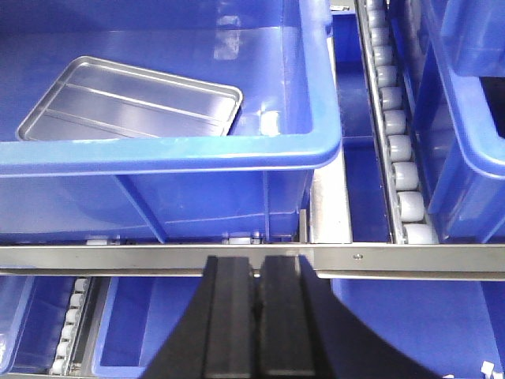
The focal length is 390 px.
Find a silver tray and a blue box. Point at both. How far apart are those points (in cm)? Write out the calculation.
Silver tray: at (131, 106), depth ≈ 49.3 cm
Blue box: at (197, 151), depth ≈ 24.0 cm
Offset in the image plane ≈ 13.8 cm
Depth offset = 49.3 − 24.0 = 25.3 cm
Distance = √(offset in the image plane² + depth offset²) = √(13.8² + 25.3²) = 28.8 cm
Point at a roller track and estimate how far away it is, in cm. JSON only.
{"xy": [394, 142], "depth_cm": 45.0}
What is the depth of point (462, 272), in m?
0.394
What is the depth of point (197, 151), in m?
0.240
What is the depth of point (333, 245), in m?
0.362
